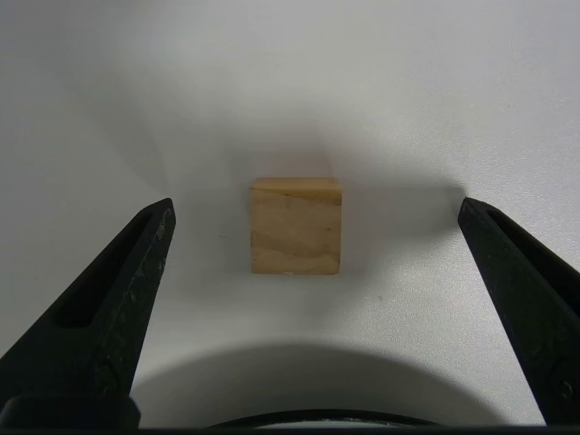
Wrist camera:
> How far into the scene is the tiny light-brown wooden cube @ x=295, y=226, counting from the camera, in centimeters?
It's about 10.6 cm away.
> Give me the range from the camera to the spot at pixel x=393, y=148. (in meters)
Its depth is about 0.129 m.
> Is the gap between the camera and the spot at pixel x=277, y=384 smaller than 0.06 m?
no
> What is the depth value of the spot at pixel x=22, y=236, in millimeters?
Approximately 142 mm.
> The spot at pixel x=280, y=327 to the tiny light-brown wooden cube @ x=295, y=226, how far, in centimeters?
The distance is about 5.5 cm.
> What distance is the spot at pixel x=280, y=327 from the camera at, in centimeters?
Its depth is about 14.5 cm.
